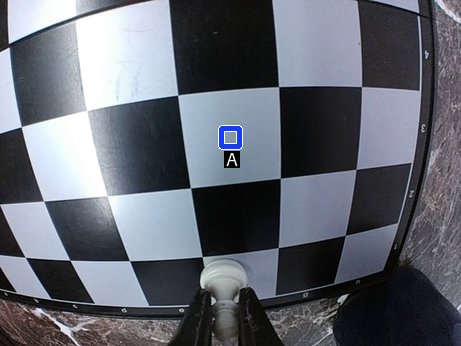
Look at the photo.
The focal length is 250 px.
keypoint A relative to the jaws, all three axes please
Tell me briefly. Roughly 0.2 centimetres right, 6.4 centimetres up and 1.4 centimetres forward.
